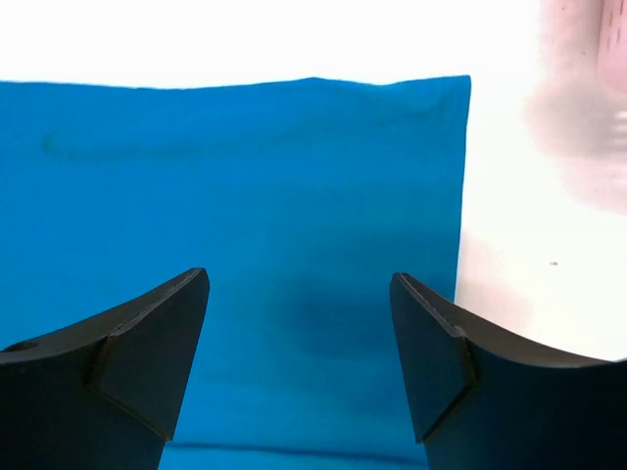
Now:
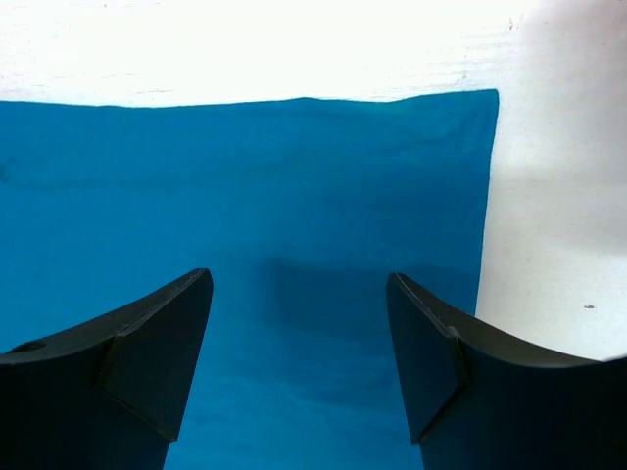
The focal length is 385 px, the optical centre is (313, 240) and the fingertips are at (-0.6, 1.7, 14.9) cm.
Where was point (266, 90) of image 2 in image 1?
[272, 72]
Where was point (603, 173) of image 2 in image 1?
[560, 148]
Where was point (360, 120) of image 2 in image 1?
[358, 99]
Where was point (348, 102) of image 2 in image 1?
[348, 83]
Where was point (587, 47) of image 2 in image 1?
[541, 44]
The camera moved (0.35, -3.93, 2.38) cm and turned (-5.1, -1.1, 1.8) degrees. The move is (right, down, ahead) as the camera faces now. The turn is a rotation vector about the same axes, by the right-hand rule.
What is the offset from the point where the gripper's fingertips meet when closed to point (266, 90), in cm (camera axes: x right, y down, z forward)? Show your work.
In image 1: (272, 72)
Lens distortion: small
Corrected for the turn = (272, 72) rotated by (5.1, 1.1, -1.8) degrees = (272, 31)
Disparity in y = 31 − 90 = -59 px
Pixels from centre = 31 − 240 = -209 px
Depth = (focal length × move down − pixels from centre × move ahead) / disparity = (385 × (-3.93) − (-209) × 2.38) / (-59) = (-1513.05 − (-497.42)) / (-59) = -1015.63 / (-59) = 17.2 cm
Right of the camera = (x − centre x) × depth / focal length = (266 − 313) × 17.2 / 385 = -2.1 cm
Down from the camera = (y − centre y) × depth / focal length = (90 − 240) × 17.2 / 385 = -6.7 cm
Offset = (right, down, depth) − fingertips = (-2.1, -6.7, 17.2) − (-0.6, 1.7, 14.9) = (-1.5, -8.4, 2.3) cm
Would the fingertips close on that exact spot? no
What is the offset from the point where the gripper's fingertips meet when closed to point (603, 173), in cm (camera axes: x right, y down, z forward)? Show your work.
In image 1: (560, 148)
Lens distortion: small
Corrected for the turn = (560, 148) rotated by (5.1, 1.1, -1.8) degrees = (574, 101)
Disparity in y = 101 − 173 = -72 px
Pixels from centre = 101 − 240 = -139 px
Depth = (focal length × move down − pixels from centre × move ahead) / disparity = (385 × (-3.93) − (-139) × 2.38) / (-72) = (-1513.05 − (-330.82)) / (-72) = -1182.23 / (-72) = 16.4 cm
Right of the camera ≈ 12.6 cm
Down from the camera ≈ -2.9 cm
Offset = (right, down, depth) − fingertips = (12.6, -2.9, 16.4) − (-0.6, 1.7, 14.9) = (13.2, -4.6, 1.5) cm
Would the fingertips close on that exact spot? no
